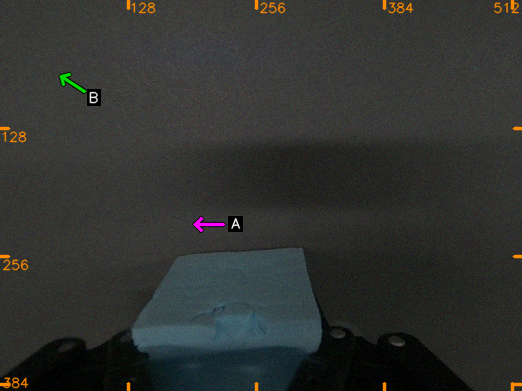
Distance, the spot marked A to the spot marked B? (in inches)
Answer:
3.4 inches
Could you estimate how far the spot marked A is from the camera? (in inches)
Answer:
5.8 inches
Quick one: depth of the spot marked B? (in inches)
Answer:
5.2 inches
